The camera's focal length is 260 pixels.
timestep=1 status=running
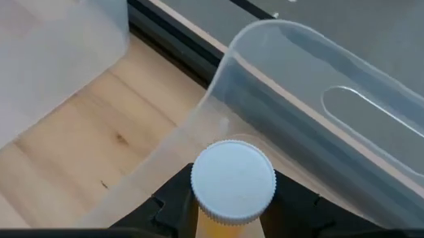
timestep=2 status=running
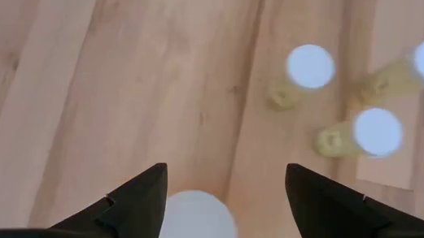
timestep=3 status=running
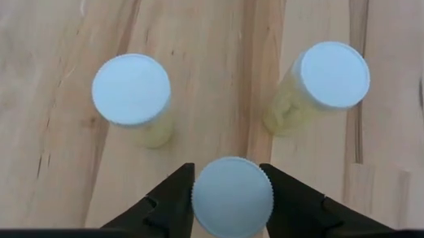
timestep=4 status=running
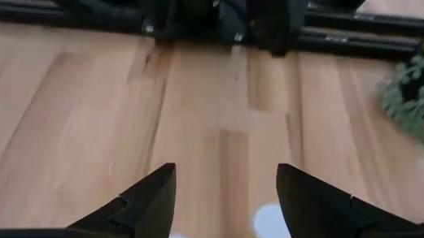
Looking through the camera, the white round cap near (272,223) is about 6.4 inches away.
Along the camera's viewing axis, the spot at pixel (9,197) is 8.5 inches out.
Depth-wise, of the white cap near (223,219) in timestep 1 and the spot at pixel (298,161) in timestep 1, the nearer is the white cap near (223,219) in timestep 1.
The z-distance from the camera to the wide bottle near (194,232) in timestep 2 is 5.0 inches.
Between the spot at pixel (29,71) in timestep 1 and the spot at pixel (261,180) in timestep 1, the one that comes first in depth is the spot at pixel (261,180) in timestep 1.
